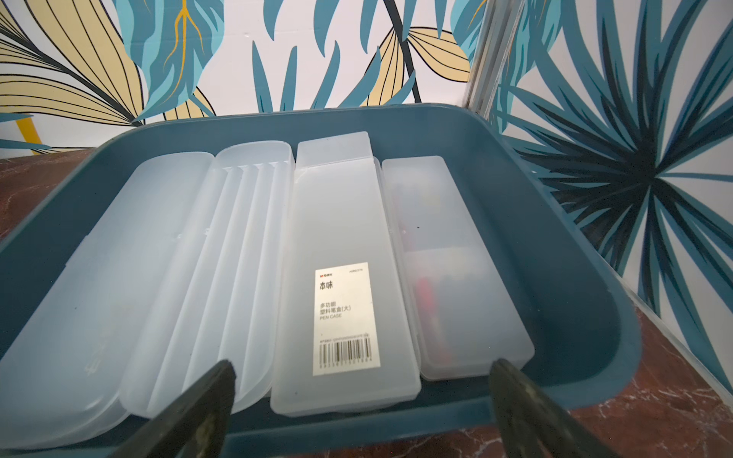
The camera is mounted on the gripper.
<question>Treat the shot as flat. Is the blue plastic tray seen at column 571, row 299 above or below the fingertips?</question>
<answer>The blue plastic tray seen at column 571, row 299 appears above the fingertips in the shot.</answer>
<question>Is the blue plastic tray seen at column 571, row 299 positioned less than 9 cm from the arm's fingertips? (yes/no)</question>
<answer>no</answer>
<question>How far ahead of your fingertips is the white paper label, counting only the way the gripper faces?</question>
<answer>Counting only the direction the gripper points, the white paper label is ahead of the jaw tips by 3.6 cm.</answer>
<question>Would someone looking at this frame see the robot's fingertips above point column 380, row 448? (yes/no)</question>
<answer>Yes.</answer>
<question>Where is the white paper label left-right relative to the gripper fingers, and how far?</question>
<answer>The left-right offset of the white paper label with respect to the end effector is 0.9 cm to the left.</answer>
